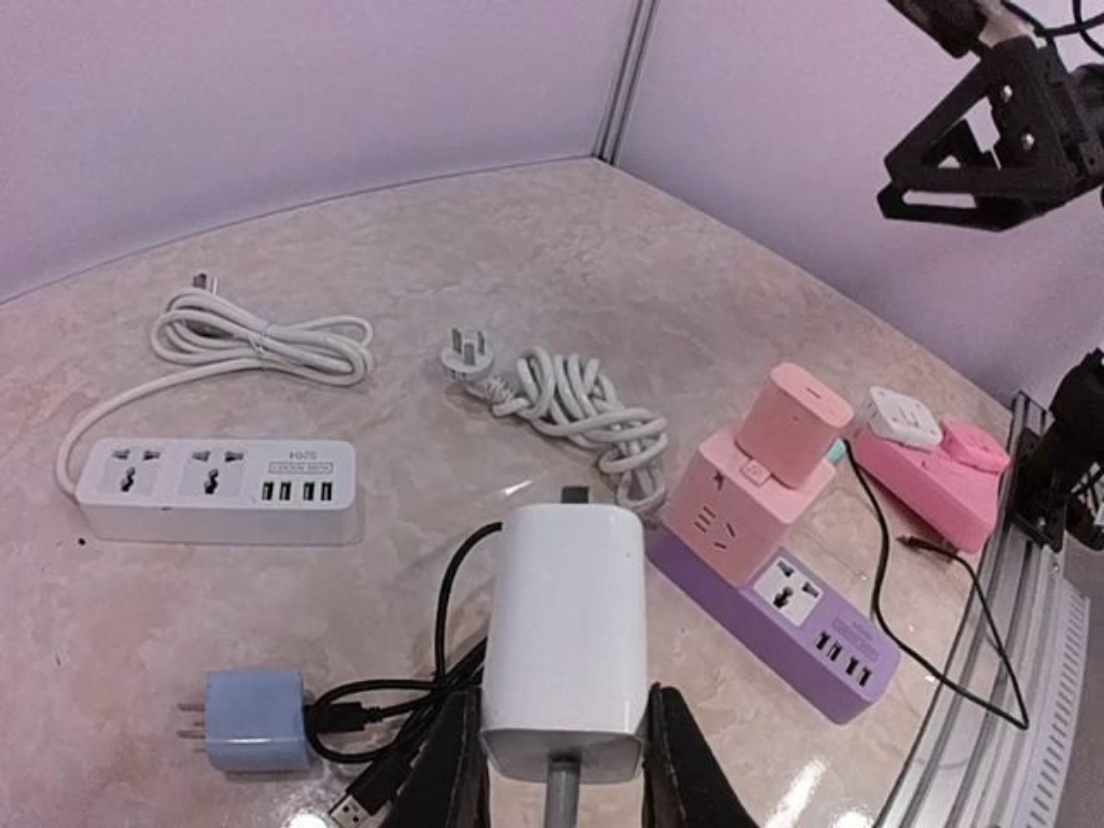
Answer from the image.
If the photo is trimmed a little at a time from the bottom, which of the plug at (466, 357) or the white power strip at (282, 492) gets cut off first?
the white power strip

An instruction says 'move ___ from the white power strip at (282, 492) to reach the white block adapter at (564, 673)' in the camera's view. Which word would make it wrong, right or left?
left

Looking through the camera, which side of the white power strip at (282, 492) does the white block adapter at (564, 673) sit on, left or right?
right

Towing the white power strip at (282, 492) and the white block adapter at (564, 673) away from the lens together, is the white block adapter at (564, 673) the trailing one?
yes

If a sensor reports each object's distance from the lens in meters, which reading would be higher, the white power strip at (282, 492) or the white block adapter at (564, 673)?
the white power strip

